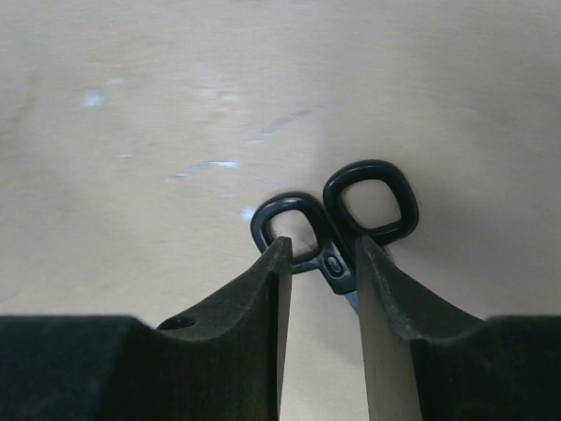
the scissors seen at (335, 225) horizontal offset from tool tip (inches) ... right: 0.2
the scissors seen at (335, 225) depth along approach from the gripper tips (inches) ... 0.3
